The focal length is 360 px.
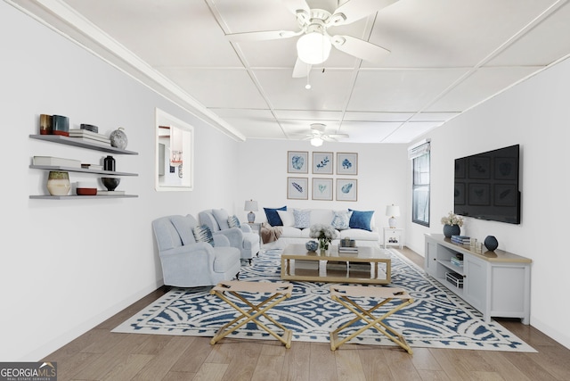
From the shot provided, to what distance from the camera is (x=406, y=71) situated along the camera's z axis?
12.4 feet

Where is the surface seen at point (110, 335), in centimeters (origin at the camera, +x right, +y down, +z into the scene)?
(-154, 128, 320)

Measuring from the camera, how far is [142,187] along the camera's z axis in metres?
4.28

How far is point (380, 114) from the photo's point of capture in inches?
226

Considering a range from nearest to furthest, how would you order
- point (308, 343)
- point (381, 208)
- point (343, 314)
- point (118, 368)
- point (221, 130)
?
point (118, 368) < point (308, 343) < point (343, 314) < point (221, 130) < point (381, 208)

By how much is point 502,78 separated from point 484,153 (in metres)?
0.93

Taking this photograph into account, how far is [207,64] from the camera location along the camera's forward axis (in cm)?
374

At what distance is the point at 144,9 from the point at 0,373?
2.65 metres

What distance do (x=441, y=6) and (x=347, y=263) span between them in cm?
397

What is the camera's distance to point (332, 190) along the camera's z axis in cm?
890

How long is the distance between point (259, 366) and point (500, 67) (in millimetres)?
3553

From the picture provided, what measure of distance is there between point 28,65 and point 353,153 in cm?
721

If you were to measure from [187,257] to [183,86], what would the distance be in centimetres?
213

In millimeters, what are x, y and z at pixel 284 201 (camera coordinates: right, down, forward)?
(-11, 264, 8922)

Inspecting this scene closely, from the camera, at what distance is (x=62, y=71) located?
294cm

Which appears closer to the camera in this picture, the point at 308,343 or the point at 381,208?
the point at 308,343

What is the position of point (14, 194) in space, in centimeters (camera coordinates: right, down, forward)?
(-185, 2, 248)

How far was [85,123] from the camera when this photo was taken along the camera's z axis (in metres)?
3.28

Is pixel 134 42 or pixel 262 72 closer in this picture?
pixel 134 42

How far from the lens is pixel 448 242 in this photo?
4.82 meters

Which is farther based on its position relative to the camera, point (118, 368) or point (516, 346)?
point (516, 346)

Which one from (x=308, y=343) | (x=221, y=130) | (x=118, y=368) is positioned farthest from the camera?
(x=221, y=130)

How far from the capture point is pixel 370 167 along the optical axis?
8.88m
